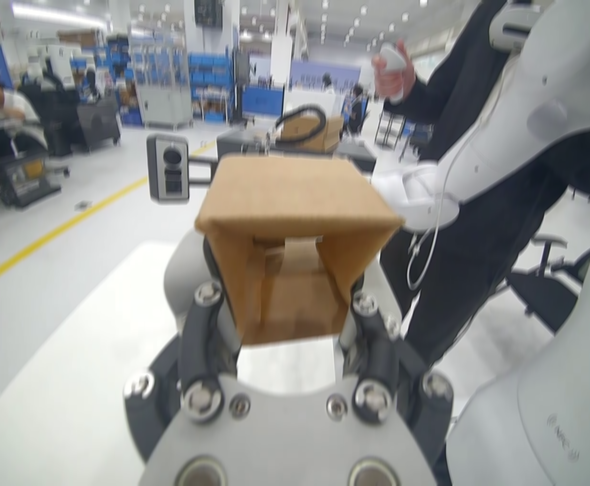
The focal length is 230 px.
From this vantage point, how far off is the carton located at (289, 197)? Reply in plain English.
From the viewpoint of this photo, the carton located at (289, 197) is 9.0 centimeters away.

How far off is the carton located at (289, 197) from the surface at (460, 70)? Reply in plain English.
A straight line from the surface at (460, 70) to the carton located at (289, 197) would be 68.5 centimeters long.

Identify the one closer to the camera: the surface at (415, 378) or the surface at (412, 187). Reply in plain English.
Looking at the surface at (415, 378) and the surface at (412, 187), the camera sits closer to the surface at (415, 378).

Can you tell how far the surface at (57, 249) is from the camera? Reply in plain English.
Measured from the camera, the surface at (57, 249) is 157.2 centimeters away.

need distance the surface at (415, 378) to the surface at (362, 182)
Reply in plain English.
The surface at (415, 378) and the surface at (362, 182) sit about 7.9 centimeters from each other.

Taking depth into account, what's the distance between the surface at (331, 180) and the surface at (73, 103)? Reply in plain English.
Straight-line distance, the surface at (331, 180) to the surface at (73, 103): 483.2 centimeters.

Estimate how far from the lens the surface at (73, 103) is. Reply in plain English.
Looking through the camera, the surface at (73, 103) is about 304.4 centimeters away.

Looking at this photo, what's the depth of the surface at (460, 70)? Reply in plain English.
From the viewpoint of this photo, the surface at (460, 70) is 50.5 centimeters away.

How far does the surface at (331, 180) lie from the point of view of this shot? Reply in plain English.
The z-distance from the camera to the surface at (331, 180) is 10.3 centimeters.

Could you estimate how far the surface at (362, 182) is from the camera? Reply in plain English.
From the lens, the surface at (362, 182) is about 10.3 centimeters away.

